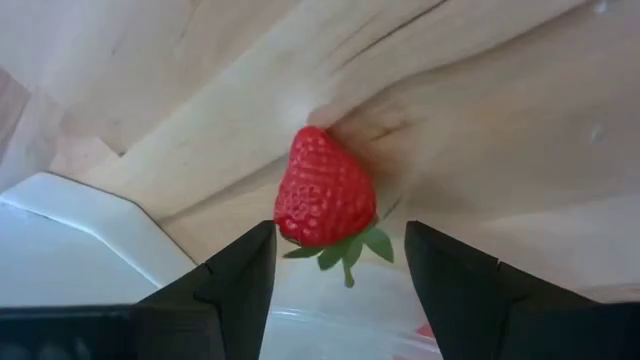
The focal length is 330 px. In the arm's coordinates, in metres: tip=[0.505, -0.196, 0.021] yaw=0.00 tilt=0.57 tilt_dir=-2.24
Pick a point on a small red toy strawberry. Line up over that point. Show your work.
Small red toy strawberry: pixel (325, 201)
Going straight down, the gripper lands at: (350, 235)
Offset right in the image: about -0.008 m
Offset up in the image: about 0.018 m
Image right, in the arm's axes = (cos(yaw), sin(yaw)) = (cos(0.00), sin(0.00)) = (1.000, 0.000)
Image up, in the arm's axes = (-sin(yaw), cos(yaw)) = (0.000, 1.000)
Move = offset right * image right + offset up * image up = -0.008 * (1.000, 0.000) + 0.018 * (0.000, 1.000) = (-0.008, 0.018) m
New position = tip + move = (0.505, -0.196) + (-0.008, 0.018) = (0.497, -0.178) m
Length of the move = sqrt((-0.008)^2 + 0.018^2) = 0.01970 m
Already lined up (within 0.02 m)? 0.01970 < 0.02, so yes
